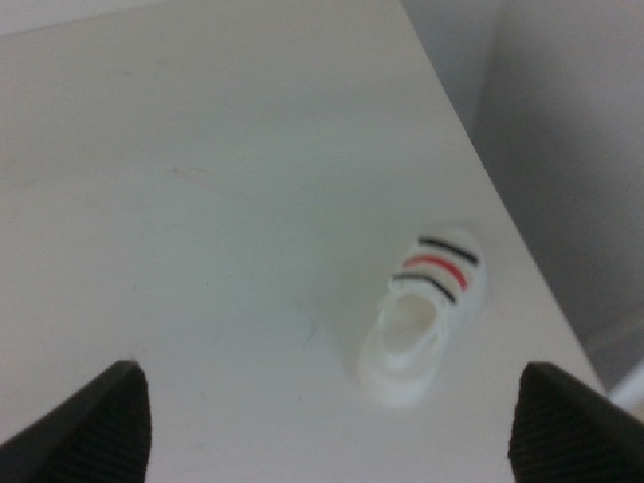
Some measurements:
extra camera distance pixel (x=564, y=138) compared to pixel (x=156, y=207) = 164 millimeters
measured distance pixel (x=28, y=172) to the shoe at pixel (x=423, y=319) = 354 millimeters
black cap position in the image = Not in this picture
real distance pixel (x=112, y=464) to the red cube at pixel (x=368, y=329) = No red cube in this image
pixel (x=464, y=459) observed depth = 357 millimeters
